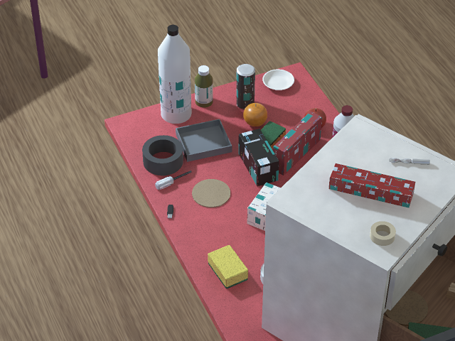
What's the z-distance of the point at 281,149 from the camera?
about 3.15 metres
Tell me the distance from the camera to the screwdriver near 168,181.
about 3.16 metres
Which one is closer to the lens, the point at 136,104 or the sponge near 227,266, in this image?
the sponge near 227,266
